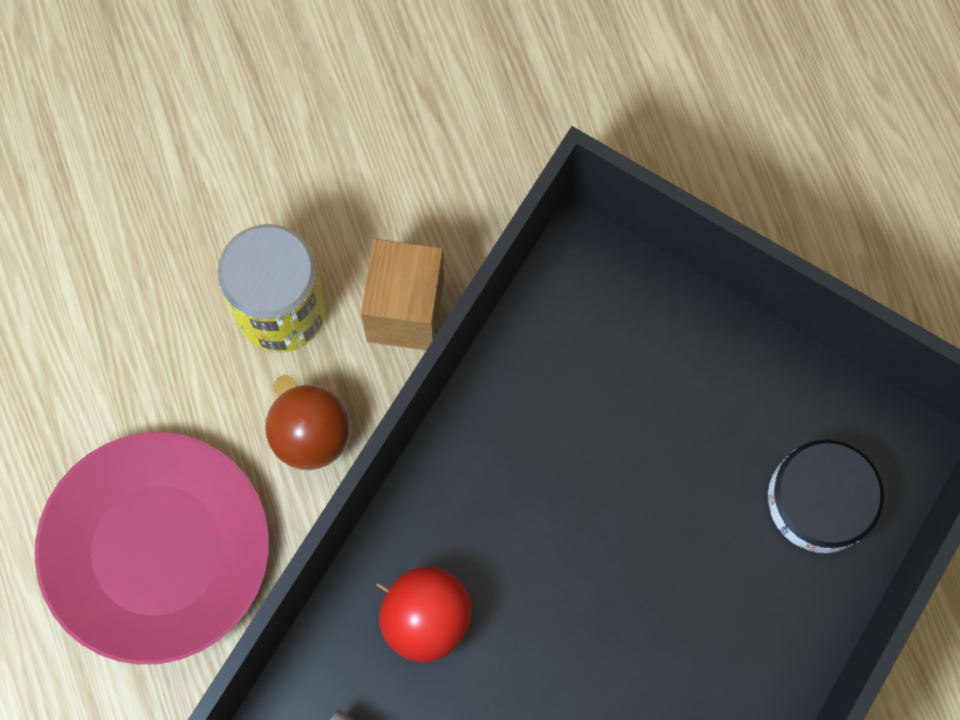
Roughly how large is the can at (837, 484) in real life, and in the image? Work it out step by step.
Physical size ≈ 8.9 cm
Opposite edges: (786, 537), (866, 456)
Apparent size = sqrt((866 - 786)^2 + (537 - 456)^2) = 114 px
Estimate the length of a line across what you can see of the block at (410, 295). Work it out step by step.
Physical size ≈ 5.8 cm
Opposite edges: (365, 289), (440, 300)
Apparent size = sqrt((440 - 365)^2 + (300 - 289)^2) = 76 px
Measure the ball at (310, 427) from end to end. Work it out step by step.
Physical size ≈ 6.5 cm
Opposite edges: (265, 427), (350, 427)
Apparent size = 350 - 265 = 85 px
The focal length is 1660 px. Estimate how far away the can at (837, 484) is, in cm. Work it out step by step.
Distance = focal length * physical size / apparent size = 1660 * 8.9 / 114 = 129.6 cm
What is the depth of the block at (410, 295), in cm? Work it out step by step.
Distance = focal length * physical size / apparent size = 1660 * 5.8 / 76 = 126.7 cm
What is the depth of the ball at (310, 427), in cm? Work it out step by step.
Distance = focal length * physical size / apparent size = 1660 * 6.5 / 85 = 126.9 cm
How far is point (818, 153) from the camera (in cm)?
138.7
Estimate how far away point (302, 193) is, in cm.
137.3
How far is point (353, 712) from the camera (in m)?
1.267
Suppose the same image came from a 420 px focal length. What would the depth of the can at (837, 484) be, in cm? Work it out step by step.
Distance = focal length * physical size / apparent size = 420 * 8.9 / 114 = 32.8 cm
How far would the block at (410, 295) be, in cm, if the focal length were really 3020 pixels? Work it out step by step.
Distance = focal length * physical size / apparent size = 3020 * 5.8 / 76 = 230.5 cm
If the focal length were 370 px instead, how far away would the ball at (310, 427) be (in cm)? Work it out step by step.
Distance = focal length * physical size / apparent size = 370 * 6.5 / 85 = 28.3 cm
